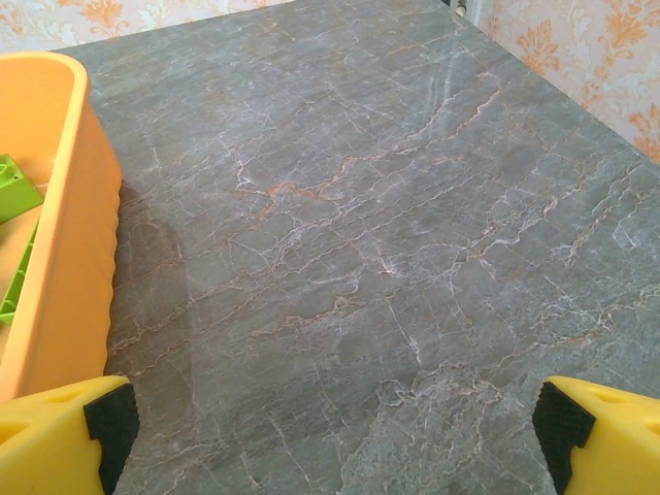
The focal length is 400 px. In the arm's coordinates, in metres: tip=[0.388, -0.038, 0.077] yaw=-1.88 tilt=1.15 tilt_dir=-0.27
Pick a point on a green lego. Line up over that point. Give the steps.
Green lego: pixel (15, 186)
Spot straight below the gripper: (351, 457)
Error right in the image ~ -0.176 m
Error up in the image ~ 0.128 m
Image right, in the arm's axes = (cos(yaw), sin(yaw)) = (cos(-1.88), sin(-1.88)) = (-0.304, -0.953)
Image up, in the arm's axes = (-sin(yaw), cos(yaw)) = (0.953, -0.304)
Move = error right * image right + error up * image up = -0.176 * (-0.304, -0.953) + 0.128 * (0.953, -0.304) = (0.175, 0.129) m
New position = tip + move = (0.388, -0.038) + (0.175, 0.129) = (0.563, 0.091) m
Distance to move = sqrt(0.175**2 + 0.129**2) = 0.217 m
Lined up already (within 0.02 m)? 0.217 >= 0.02, so no
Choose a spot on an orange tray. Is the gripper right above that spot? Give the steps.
Orange tray: pixel (72, 238)
Spot straight below the gripper: (351, 457)
Error right in the image ~ -0.098 m
Error up in the image ~ 0.062 m
Image right, in the arm's axes = (cos(yaw), sin(yaw)) = (cos(-1.88), sin(-1.88)) = (-0.304, -0.953)
Image up, in the arm's axes = (-sin(yaw), cos(yaw)) = (0.953, -0.304)
Move = error right * image right + error up * image up = -0.098 * (-0.304, -0.953) + 0.062 * (0.953, -0.304) = (0.089, 0.075) m
New position = tip + move = (0.388, -0.038) + (0.089, 0.075) = (0.477, 0.037) m
Distance to move = sqrt(0.089**2 + 0.075**2) = 0.116 m
Lined up (within 0.02 m)? 0.116 >= 0.02, so no
